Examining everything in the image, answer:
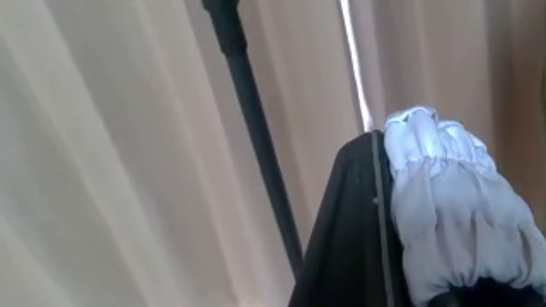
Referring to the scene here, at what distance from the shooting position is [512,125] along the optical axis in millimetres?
910

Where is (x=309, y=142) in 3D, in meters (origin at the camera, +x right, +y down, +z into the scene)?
(0.065, -0.020, 0.943)

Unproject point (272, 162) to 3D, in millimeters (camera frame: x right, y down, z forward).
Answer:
(2, 10, 604)

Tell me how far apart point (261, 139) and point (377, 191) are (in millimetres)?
498

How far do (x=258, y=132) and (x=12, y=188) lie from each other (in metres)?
0.55

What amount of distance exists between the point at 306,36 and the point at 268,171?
11.64 inches

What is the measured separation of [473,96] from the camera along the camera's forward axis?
34.35 inches

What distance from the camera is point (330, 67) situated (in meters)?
0.84

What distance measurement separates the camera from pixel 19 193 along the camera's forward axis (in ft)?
3.13

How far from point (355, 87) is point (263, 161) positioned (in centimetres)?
30.3

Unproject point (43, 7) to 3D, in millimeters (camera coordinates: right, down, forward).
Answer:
(-291, -188, 772)

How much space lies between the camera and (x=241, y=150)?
35.53 inches

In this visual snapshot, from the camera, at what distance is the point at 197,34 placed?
2.586 feet

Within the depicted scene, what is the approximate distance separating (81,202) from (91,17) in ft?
1.13

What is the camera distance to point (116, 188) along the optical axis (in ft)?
3.14

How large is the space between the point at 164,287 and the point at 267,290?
197 mm

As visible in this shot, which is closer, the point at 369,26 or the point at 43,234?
the point at 369,26

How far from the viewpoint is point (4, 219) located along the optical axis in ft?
3.20

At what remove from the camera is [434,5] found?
0.80 meters
